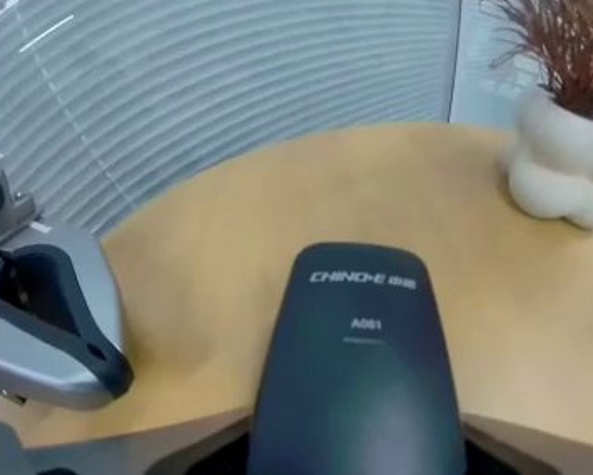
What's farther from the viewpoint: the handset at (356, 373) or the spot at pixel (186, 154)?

the spot at pixel (186, 154)

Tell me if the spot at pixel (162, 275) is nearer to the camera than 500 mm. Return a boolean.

true

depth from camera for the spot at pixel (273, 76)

43.5 cm

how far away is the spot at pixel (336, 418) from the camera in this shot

5.5 cm

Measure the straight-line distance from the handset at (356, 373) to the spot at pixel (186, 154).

44.6 cm

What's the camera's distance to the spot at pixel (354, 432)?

5.2 cm

